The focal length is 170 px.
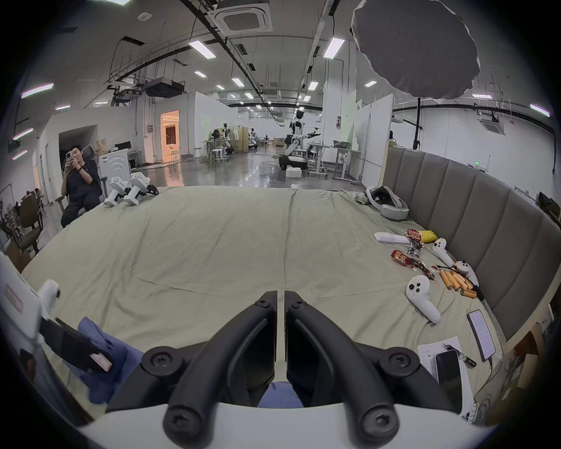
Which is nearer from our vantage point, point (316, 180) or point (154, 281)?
point (154, 281)

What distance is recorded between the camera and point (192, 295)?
296 mm

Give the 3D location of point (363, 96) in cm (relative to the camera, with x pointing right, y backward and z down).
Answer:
(325.6, -473.1, -508.6)

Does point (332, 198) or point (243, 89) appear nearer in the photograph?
point (332, 198)

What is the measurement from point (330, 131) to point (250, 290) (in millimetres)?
5936

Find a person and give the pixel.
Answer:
(79, 188)

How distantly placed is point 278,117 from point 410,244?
7139mm

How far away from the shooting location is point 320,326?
0.068 meters

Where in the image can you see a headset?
[386,204]

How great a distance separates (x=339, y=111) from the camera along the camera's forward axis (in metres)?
4.611

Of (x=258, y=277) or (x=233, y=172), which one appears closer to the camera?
(x=258, y=277)

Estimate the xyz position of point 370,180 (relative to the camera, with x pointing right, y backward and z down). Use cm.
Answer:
(166.0, -270.2, -81.7)

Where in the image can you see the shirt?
[279, 394]

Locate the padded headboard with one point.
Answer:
(485, 231)

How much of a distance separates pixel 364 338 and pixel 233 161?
571.4cm

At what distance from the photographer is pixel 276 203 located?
30.39 inches

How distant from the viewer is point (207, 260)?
396 millimetres

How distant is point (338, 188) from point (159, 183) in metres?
4.009

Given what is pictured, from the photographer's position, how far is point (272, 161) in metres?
5.073

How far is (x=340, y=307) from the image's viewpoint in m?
0.298

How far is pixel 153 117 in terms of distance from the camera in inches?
189.09
